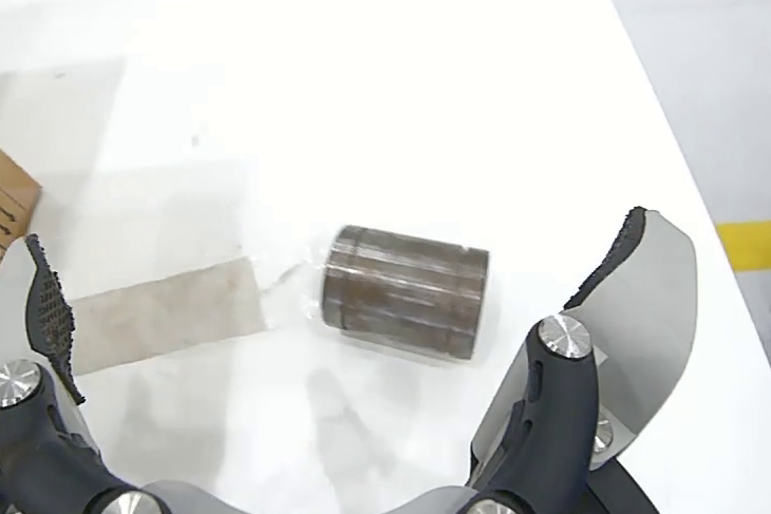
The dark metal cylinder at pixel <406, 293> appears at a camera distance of 22.3 centimeters.
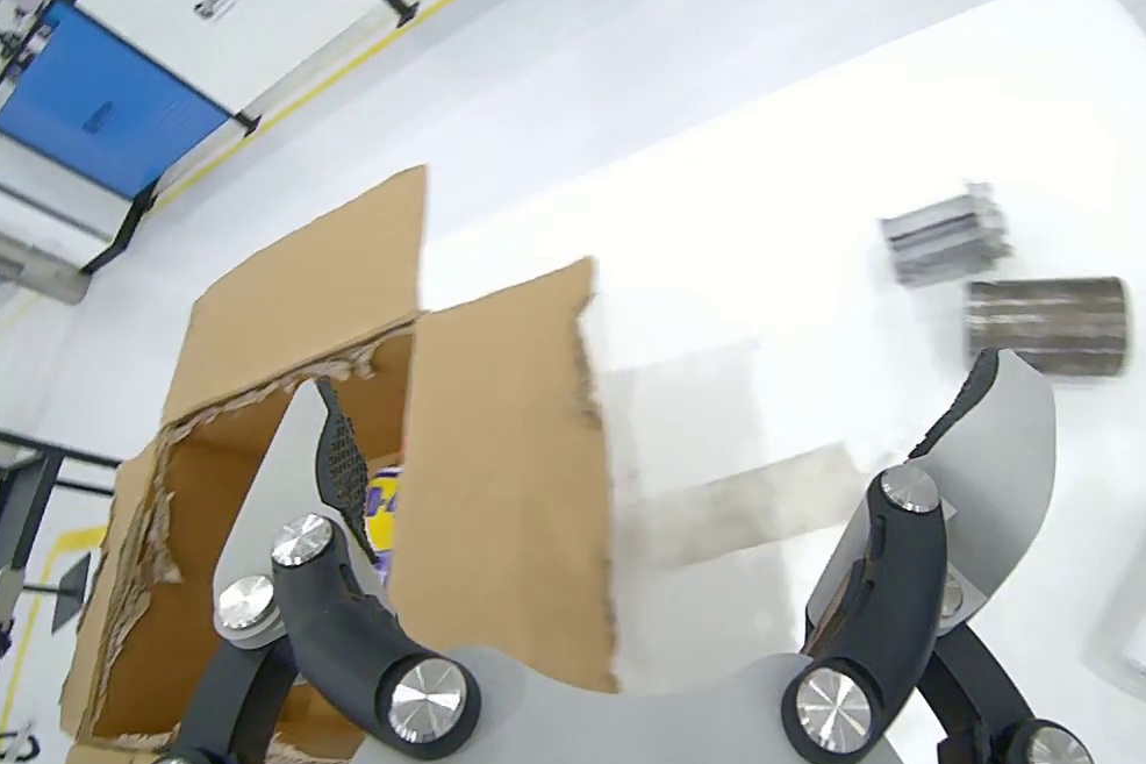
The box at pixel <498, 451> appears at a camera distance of 26.9 centimeters.
